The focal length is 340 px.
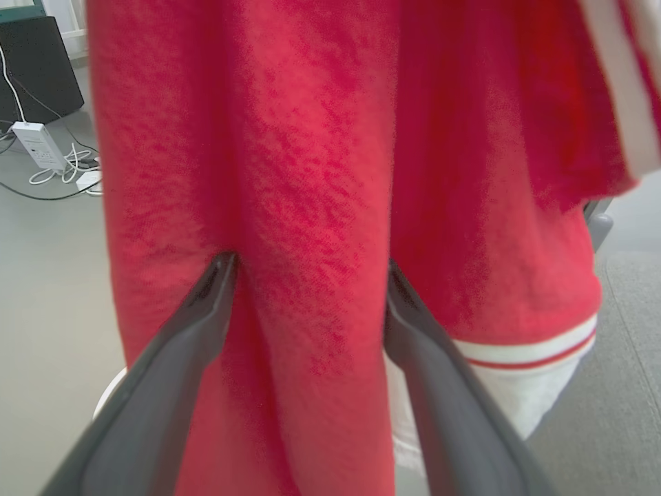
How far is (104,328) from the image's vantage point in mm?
671

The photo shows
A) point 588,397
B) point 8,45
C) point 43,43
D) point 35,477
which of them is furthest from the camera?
point 43,43

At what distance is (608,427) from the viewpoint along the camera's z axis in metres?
0.27

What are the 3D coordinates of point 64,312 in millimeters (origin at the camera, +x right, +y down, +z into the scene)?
(-591, 143, 694)

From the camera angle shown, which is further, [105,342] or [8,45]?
[8,45]

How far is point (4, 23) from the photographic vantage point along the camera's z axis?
1279 mm

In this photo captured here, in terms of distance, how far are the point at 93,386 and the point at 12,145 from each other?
1.44 meters

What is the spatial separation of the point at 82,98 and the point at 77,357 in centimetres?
191.7

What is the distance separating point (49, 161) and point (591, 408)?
5.023 feet

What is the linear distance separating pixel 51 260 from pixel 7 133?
3.481 feet

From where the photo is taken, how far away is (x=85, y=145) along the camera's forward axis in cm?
135.3

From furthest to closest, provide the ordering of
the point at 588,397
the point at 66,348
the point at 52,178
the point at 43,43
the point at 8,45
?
the point at 43,43
the point at 8,45
the point at 52,178
the point at 66,348
the point at 588,397

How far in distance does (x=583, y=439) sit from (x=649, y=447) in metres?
0.05

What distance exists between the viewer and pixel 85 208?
1.00m

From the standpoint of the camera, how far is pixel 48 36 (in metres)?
1.51

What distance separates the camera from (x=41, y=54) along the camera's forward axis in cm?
149.1

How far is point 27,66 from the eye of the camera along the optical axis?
1431 millimetres

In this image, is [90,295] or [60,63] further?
[60,63]

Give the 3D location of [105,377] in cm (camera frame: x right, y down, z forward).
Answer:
(-41.8, 24.1, 58.6)

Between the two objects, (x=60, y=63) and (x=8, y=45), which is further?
(x=60, y=63)

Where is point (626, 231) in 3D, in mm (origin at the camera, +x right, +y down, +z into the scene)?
(557, -32, 652)

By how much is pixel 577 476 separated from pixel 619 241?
570 millimetres

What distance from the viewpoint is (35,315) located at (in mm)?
680
